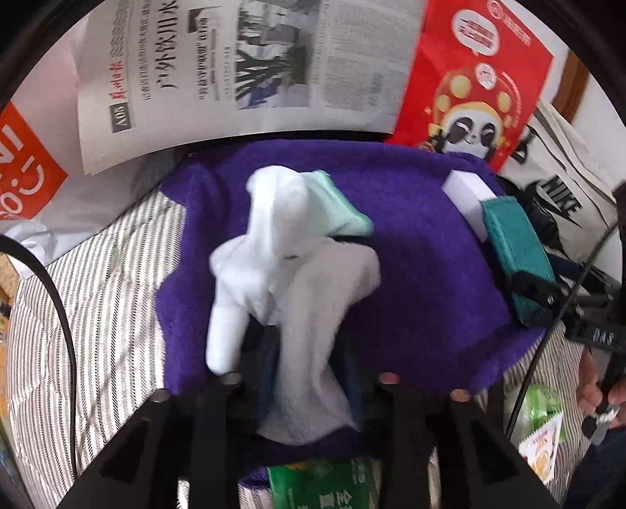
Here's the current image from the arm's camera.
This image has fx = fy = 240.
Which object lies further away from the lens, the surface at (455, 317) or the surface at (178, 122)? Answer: The surface at (455, 317) lies farther out.
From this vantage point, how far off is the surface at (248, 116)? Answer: Estimated at 152 mm.
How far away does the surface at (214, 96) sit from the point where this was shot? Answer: Maybe 128 mm.
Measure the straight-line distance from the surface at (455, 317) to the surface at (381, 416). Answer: Approximately 121 mm.
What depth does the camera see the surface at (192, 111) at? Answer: Somewhere near 121 mm.
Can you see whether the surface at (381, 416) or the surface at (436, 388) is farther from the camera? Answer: That's the surface at (436, 388).
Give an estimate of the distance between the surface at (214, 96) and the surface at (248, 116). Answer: Approximately 32 mm.
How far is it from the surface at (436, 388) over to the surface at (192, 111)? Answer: About 238 mm, straight-line.
